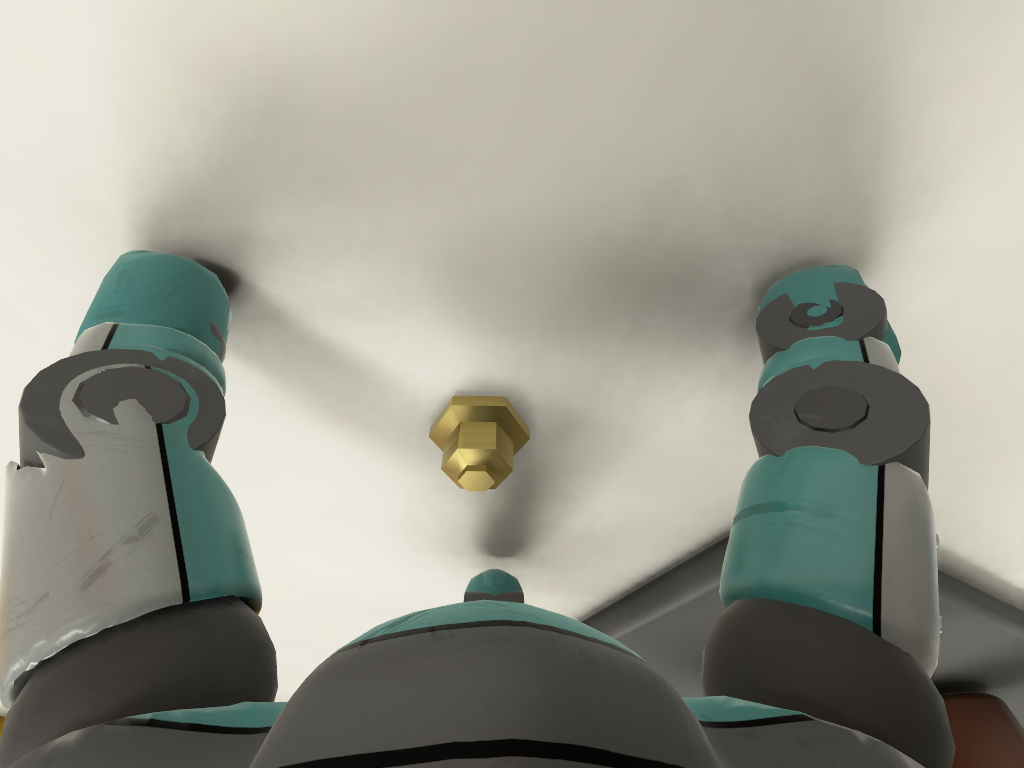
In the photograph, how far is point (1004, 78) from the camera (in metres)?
0.079

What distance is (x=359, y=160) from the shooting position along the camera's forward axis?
0.087m

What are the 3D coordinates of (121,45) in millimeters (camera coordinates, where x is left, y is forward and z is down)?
(66, 75, -57)

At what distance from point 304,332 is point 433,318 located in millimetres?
33

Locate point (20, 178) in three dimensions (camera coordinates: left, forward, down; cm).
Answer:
(9.8, 8.9, -4.1)

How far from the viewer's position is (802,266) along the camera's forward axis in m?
0.102

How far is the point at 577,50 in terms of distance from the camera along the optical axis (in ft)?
0.249

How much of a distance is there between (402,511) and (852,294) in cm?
14.6

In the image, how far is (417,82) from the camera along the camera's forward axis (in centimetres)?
7.9

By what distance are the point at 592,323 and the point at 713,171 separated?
4.1 centimetres

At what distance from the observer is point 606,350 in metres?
0.117

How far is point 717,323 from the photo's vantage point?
112mm

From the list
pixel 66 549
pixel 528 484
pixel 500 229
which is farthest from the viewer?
pixel 528 484

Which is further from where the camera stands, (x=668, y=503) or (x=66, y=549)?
(x=668, y=503)

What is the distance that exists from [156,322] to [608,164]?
8.8cm

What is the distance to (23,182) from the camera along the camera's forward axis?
8.9 cm

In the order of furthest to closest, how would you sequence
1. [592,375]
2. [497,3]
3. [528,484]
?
[528,484] > [592,375] > [497,3]

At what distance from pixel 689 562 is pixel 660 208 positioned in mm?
147

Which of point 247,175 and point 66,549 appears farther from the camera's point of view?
point 247,175

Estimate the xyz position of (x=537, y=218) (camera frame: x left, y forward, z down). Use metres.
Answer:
(-0.005, 0.094, -0.035)

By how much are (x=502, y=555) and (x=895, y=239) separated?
0.526 ft

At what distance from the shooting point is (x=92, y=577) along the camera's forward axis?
0.159 feet

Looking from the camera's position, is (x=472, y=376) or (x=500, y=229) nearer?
(x=500, y=229)
